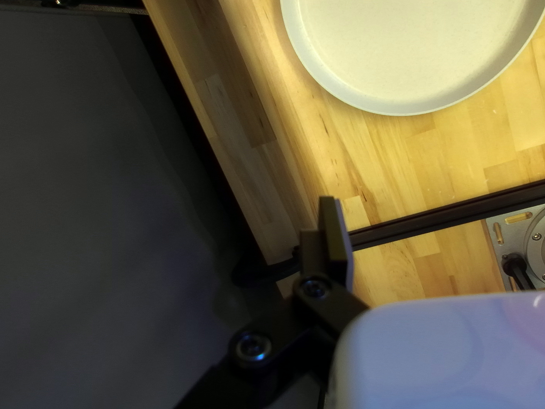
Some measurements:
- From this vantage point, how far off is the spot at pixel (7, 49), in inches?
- 16.5 in
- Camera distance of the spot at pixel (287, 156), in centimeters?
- 49.6 cm
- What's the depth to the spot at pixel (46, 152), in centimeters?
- 41.5 cm
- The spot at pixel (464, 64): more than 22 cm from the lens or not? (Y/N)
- Y
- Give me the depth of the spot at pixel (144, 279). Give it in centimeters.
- 45.9 cm
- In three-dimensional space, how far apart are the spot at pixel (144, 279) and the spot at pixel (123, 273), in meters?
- 0.030 m
